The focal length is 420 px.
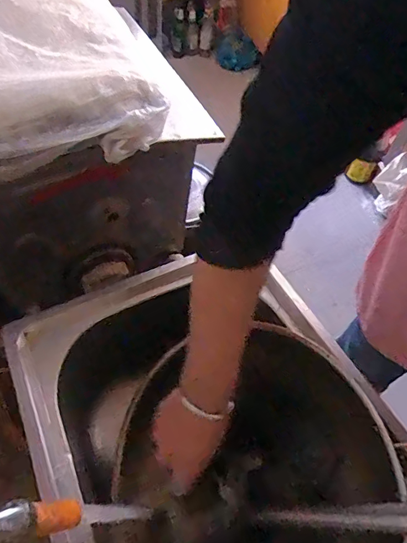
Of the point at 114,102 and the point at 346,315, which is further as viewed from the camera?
the point at 346,315

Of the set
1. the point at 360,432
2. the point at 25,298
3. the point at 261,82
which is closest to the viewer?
the point at 261,82

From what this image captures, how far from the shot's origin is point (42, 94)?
1.288ft

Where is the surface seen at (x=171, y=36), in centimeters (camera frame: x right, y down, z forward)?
(-16.4, -122.1, 203.9)

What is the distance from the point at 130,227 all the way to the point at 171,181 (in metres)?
0.09

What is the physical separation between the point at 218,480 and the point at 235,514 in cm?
3.7

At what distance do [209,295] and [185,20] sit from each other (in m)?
2.15

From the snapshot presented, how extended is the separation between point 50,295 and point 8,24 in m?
0.37

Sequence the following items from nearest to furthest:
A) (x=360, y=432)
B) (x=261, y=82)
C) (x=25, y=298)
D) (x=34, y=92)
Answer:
1. (x=261, y=82)
2. (x=34, y=92)
3. (x=360, y=432)
4. (x=25, y=298)

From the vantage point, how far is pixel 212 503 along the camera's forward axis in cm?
50.6

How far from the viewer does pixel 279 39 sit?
27.5 centimetres

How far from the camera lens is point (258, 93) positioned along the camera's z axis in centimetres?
30.5

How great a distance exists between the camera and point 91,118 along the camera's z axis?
41.3 centimetres

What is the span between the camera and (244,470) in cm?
51.3

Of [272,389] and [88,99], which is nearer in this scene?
[88,99]

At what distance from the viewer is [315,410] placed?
524 millimetres

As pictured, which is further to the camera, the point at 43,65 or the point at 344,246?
the point at 344,246

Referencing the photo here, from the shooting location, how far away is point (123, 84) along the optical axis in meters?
0.42

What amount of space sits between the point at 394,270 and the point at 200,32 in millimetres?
2098

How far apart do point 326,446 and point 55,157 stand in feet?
1.46

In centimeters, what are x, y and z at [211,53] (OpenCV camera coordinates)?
(4.7, -125.7, 227.6)

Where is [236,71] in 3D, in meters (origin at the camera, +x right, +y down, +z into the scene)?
(0.188, -1.166, 2.313)

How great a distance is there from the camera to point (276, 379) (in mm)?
538
